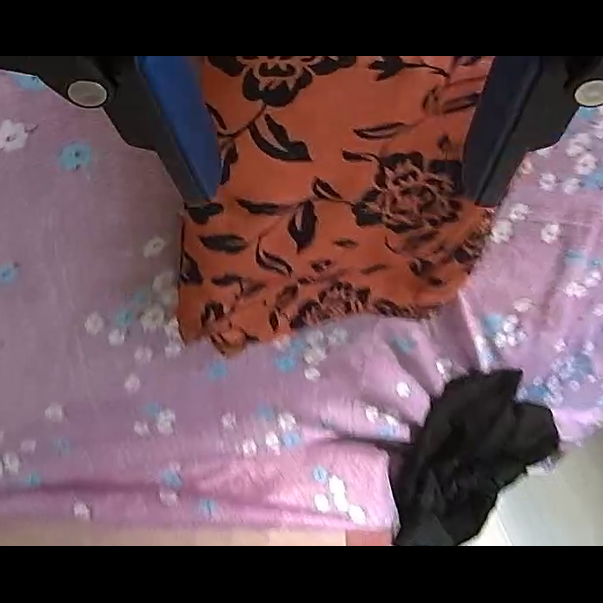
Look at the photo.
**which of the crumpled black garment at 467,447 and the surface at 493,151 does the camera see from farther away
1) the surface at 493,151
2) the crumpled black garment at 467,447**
2) the crumpled black garment at 467,447

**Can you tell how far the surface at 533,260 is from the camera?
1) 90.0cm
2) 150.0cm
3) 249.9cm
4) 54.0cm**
4) 54.0cm

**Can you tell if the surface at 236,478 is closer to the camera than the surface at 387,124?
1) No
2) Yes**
1) No

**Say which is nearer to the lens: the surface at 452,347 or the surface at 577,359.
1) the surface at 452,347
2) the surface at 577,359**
1) the surface at 452,347

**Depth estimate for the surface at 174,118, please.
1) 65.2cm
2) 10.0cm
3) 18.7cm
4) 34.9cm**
2) 10.0cm

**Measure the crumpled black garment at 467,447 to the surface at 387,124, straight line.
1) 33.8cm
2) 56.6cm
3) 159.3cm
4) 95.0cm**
2) 56.6cm

